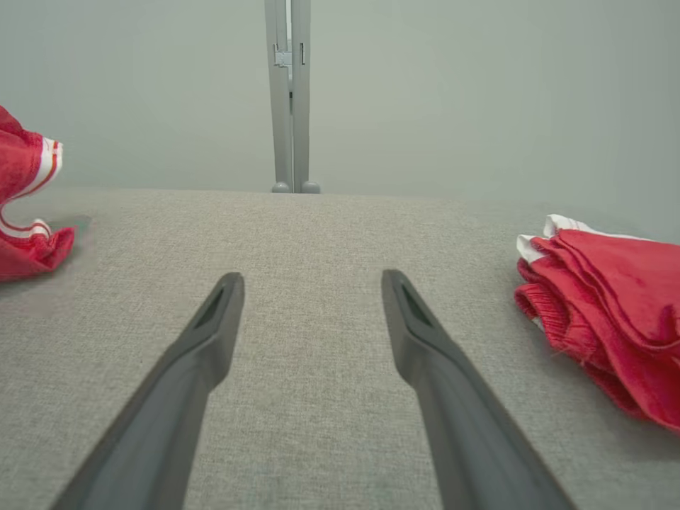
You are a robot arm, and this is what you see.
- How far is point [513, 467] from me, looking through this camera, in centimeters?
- The camera is 5.9 cm from point [513, 467].
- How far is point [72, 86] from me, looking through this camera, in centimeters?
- The camera is 56.6 cm from point [72, 86].
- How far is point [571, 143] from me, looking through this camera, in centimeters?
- The camera is 70.1 cm from point [571, 143].
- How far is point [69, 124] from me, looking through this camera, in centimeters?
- The camera is 60.1 cm from point [69, 124].
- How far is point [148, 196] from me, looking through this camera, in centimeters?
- The camera is 36.6 cm from point [148, 196].
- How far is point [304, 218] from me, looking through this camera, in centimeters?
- The camera is 34.0 cm from point [304, 218].
